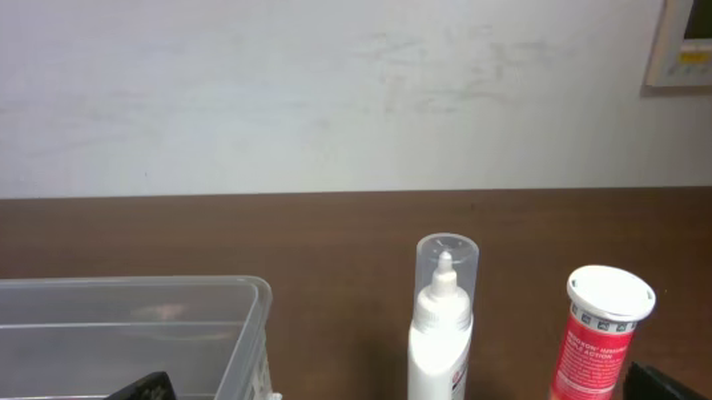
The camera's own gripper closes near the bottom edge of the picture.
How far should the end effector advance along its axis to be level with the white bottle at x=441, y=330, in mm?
106
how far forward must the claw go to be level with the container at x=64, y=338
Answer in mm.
155
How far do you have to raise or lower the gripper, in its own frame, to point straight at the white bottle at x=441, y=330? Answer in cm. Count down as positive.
6.1
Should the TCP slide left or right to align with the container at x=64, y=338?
left
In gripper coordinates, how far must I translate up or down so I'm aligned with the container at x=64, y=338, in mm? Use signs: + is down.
106
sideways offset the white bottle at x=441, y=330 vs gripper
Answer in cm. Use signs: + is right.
2.9
